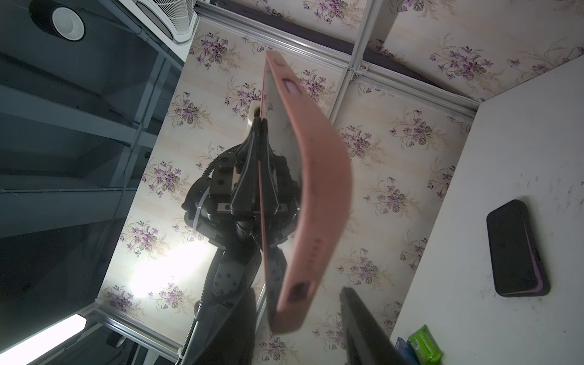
Is the gap between the fingertips and the phone seen at (520, 278) smaller than 700 millimetres?
yes

